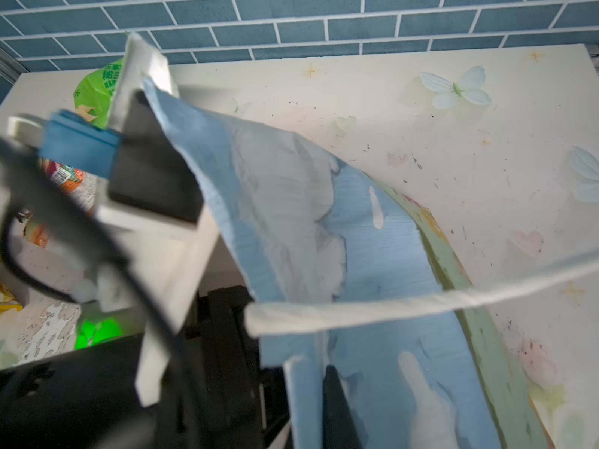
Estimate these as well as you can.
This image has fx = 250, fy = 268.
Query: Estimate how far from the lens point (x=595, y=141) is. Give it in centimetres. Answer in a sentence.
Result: Point (x=595, y=141) is at a depth of 33.6 cm.
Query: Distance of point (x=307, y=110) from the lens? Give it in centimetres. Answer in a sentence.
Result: Along the camera's viewing axis, point (x=307, y=110) is 44.5 cm out.
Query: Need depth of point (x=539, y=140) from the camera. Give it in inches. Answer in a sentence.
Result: Along the camera's viewing axis, point (x=539, y=140) is 13.8 in out.
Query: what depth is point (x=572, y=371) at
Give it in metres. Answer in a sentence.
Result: The depth of point (x=572, y=371) is 0.243 m.
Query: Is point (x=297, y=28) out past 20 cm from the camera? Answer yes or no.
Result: yes
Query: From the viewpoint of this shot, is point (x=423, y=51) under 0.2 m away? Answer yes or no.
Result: no
